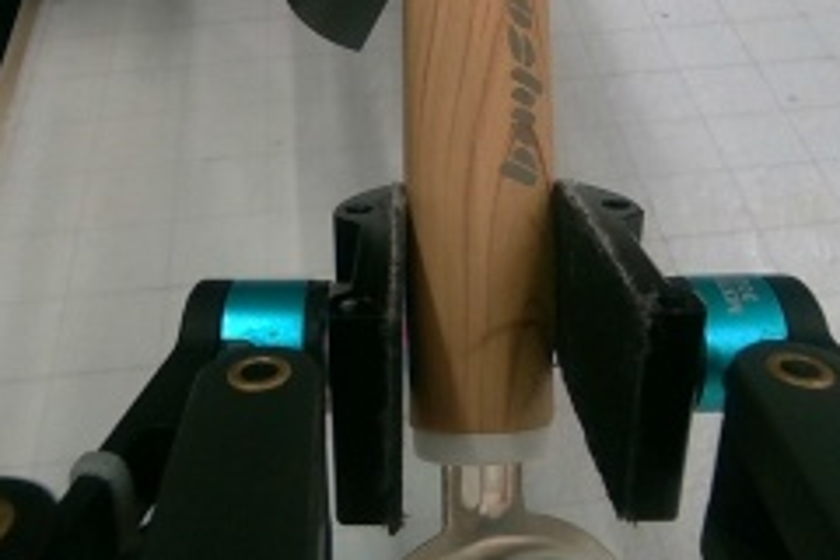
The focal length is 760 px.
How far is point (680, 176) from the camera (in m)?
0.198
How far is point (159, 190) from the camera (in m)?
0.198
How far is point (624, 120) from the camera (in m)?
0.211
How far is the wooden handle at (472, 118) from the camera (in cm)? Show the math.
Actual span ≈ 1.7 cm
Opposite edges: (406, 119), (550, 117)
Apparent span = √((550 − 406)² + (119 − 117)²) = 144 px
Depth = focal length × actual span ÷ apparent span = 760 × 1.7 ÷ 144 = 9.0 cm
